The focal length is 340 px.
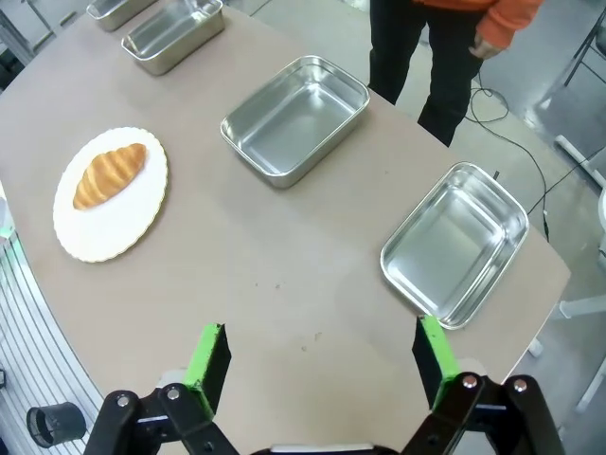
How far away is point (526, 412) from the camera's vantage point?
0.07m

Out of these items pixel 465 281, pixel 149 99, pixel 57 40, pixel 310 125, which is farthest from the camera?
pixel 57 40

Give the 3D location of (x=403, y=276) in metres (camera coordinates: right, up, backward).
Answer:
(0.123, -0.051, -0.408)

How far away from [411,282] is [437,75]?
2.496 ft

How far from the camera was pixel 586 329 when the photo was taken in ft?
3.68

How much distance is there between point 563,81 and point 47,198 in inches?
96.39

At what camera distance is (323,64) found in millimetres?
447

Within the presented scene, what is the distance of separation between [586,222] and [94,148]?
6.245 ft

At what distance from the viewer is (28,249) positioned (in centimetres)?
46.1

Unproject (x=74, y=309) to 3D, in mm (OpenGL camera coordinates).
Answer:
(-344, -112, -425)

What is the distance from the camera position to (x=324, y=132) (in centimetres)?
47.1

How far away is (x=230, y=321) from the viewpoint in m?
0.41

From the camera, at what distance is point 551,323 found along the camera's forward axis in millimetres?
1148

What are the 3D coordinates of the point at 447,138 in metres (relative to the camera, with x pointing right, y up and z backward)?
(0.553, 0.368, -1.206)

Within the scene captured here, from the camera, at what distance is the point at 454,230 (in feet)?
1.38

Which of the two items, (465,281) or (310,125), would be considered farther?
(310,125)

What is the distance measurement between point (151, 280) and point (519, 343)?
49.8 centimetres

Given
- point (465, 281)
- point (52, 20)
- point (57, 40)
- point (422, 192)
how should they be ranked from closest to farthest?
point (465, 281) → point (422, 192) → point (57, 40) → point (52, 20)

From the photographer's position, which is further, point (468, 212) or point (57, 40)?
point (57, 40)

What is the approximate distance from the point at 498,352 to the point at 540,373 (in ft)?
3.65

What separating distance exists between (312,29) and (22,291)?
187.9 cm

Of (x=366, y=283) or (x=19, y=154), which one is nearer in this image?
(x=366, y=283)

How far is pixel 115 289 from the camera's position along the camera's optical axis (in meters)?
0.43
